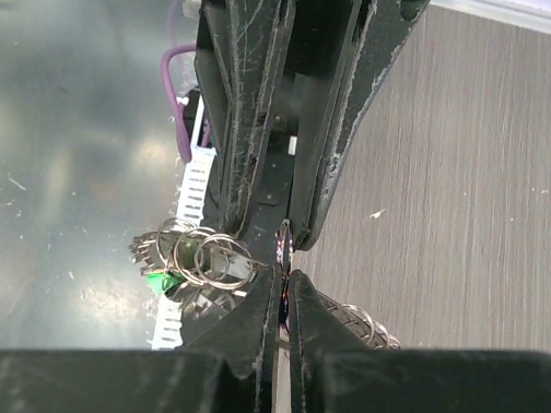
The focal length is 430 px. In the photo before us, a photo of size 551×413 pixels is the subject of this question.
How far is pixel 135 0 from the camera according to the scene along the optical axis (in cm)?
56.1

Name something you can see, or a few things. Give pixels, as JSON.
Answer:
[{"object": "green tag", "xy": [162, 283]}, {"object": "keyring", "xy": [204, 262]}]

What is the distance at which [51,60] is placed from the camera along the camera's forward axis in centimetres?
53.1

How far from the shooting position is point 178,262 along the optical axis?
18.2 cm

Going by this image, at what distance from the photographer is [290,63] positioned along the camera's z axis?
177 mm

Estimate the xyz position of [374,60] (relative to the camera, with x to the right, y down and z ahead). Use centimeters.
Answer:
(2.9, -4.3, 12.8)

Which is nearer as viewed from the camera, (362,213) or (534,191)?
(362,213)

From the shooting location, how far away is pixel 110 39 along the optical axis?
1.788ft

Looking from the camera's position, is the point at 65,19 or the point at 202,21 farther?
the point at 65,19

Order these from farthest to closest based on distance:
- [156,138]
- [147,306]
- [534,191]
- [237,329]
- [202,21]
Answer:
[534,191]
[156,138]
[147,306]
[202,21]
[237,329]

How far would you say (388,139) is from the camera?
0.56 meters

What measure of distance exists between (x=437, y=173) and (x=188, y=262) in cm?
45.8

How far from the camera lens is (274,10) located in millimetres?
120

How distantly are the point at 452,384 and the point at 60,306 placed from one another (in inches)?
20.24

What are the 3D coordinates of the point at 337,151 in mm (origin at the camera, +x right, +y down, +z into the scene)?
(19, -17, 134)

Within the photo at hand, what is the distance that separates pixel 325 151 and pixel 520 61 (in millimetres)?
615

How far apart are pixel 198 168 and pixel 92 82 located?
0.543 ft

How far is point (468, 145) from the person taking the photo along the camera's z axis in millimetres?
572
